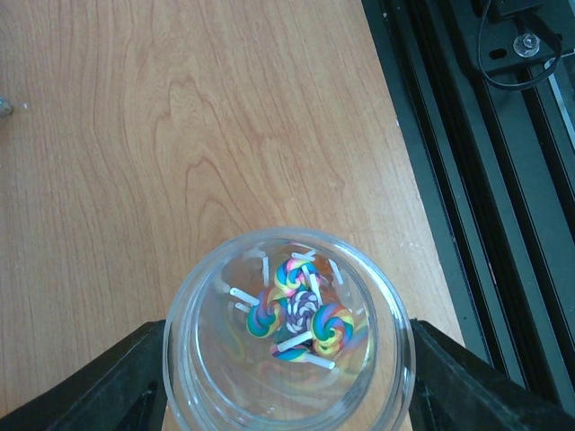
1. How far away does point [535, 182] sit from the point where this was shot?
A. 221 millimetres
B. 353 millimetres
A
2. I want to know how far point [92, 225] is from the camera.
A. 1850 millimetres
B. 473 millimetres
C. 936 millimetres
D. 239 millimetres
D
3. depth of point [105, 67]
A. 170 millimetres
B. 78 millimetres
C. 115 millimetres
D. 252 millimetres
D
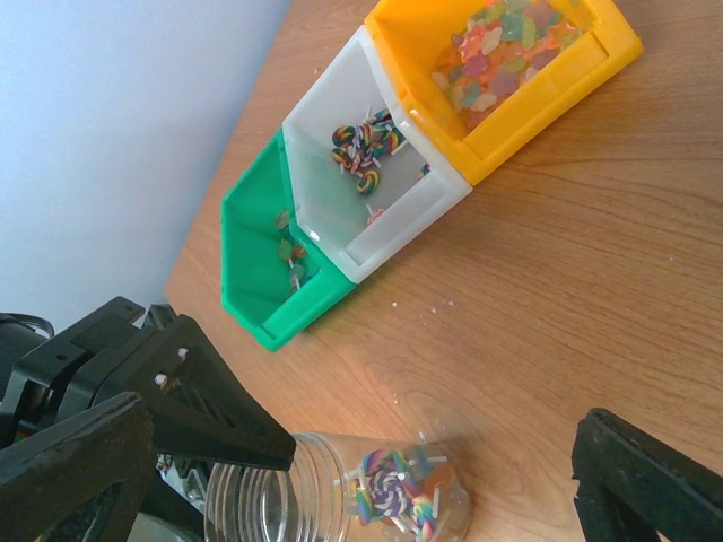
4. How far away does point [219, 290] sit from the point where this was shot?
A. 299 millimetres
B. 618 millimetres
B
5. I want to know how far point [699, 330] is from the camera.
A. 206 millimetres
B. 436 millimetres
A
6. depth of point [505, 92]
A. 90 millimetres
B. 322 millimetres
C. 610 millimetres
D. 170 millimetres
B
